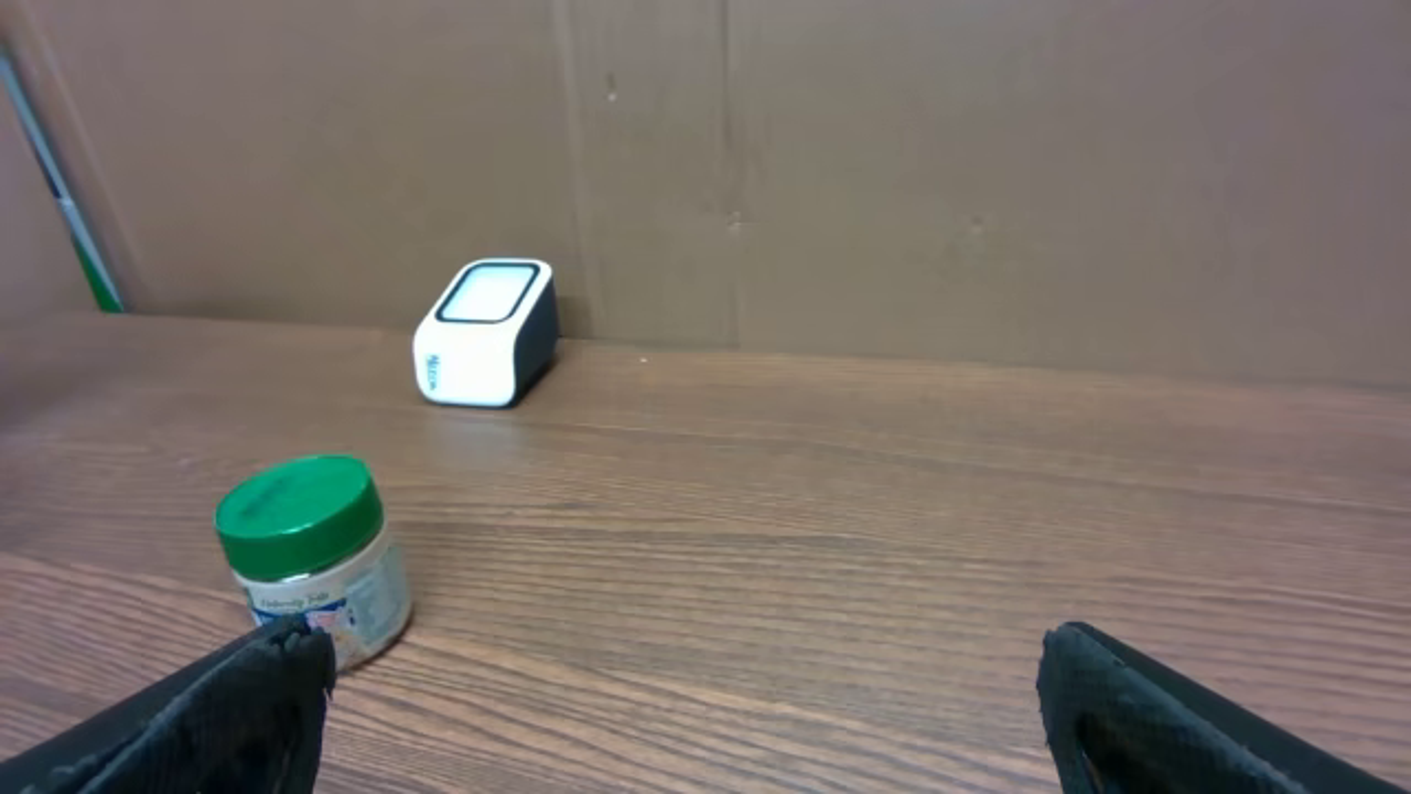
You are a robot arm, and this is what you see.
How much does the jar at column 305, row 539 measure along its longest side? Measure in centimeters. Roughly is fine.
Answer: 10 cm
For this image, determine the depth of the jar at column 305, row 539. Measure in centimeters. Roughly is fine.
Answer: 30 cm
